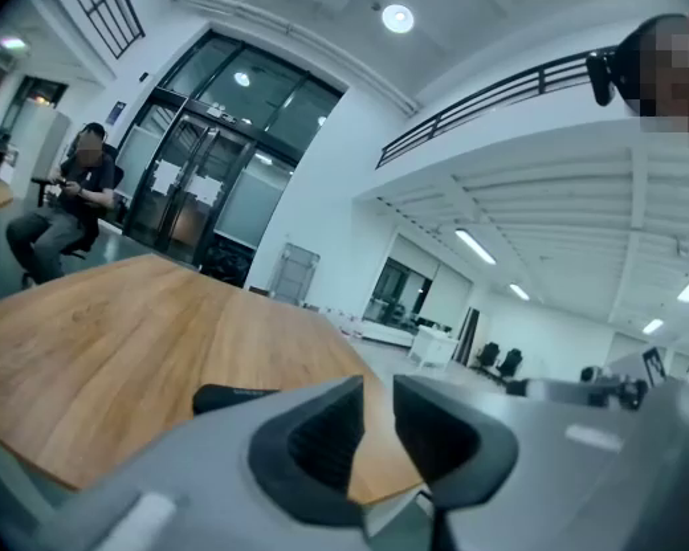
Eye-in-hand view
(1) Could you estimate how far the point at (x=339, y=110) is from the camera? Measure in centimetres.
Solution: 309.1 cm.
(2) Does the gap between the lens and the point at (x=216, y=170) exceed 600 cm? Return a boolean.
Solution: False
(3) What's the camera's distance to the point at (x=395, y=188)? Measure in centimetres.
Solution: 247.3 cm.
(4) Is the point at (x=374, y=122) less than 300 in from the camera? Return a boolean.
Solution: True
